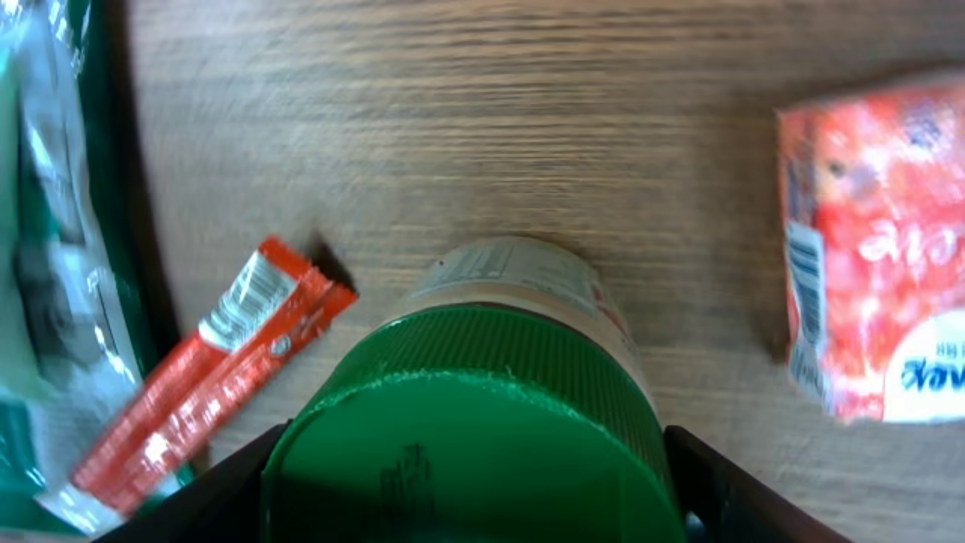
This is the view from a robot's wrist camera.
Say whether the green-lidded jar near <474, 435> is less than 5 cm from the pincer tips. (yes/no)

Yes

